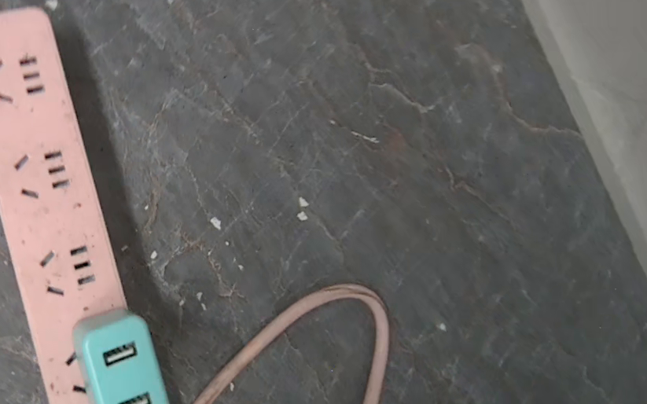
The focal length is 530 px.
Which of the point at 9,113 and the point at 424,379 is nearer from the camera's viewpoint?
the point at 9,113

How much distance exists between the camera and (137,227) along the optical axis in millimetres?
255

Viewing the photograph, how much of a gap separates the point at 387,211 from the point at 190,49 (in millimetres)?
145

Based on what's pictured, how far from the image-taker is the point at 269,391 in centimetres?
28.3

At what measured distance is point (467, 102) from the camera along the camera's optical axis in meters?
0.379

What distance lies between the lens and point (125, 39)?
0.263 metres

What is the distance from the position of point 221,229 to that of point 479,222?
0.171m

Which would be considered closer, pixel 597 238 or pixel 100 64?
pixel 100 64

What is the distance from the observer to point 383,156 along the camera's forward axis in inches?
13.40

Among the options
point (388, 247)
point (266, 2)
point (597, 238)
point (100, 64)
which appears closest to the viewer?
point (100, 64)

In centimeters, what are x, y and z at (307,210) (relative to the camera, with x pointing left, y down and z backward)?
(1.2, 0.5, -30.8)

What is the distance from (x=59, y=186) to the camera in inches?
8.31

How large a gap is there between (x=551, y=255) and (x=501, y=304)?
51 mm

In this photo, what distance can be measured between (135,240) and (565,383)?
28.9cm

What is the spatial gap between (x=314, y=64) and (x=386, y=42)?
5.3 cm

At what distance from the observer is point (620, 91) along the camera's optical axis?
42.7cm

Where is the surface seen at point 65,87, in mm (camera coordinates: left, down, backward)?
(114, -49, -217)

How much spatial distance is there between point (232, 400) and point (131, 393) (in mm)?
100

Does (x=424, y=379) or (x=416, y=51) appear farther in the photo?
(x=416, y=51)

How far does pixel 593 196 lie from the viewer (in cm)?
42.6

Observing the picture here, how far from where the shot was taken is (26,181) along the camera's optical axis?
20.3cm

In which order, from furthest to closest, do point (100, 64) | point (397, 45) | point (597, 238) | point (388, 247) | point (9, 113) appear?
point (597, 238)
point (397, 45)
point (388, 247)
point (100, 64)
point (9, 113)

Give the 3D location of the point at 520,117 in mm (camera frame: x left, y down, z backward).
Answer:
(-118, -50, -401)
